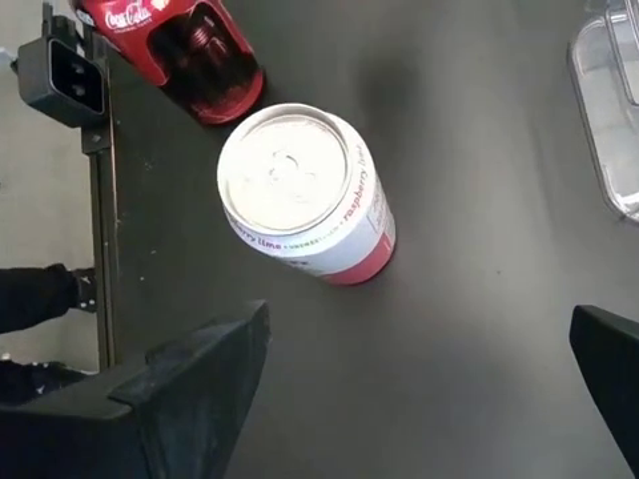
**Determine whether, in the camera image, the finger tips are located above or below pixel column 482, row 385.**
Above.

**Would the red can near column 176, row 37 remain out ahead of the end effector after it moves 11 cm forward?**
Yes.

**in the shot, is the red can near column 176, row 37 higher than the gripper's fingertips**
Yes.

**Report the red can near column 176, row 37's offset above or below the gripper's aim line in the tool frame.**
Up: 3.1 in.

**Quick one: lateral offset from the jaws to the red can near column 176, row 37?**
Left: 4.8 in.

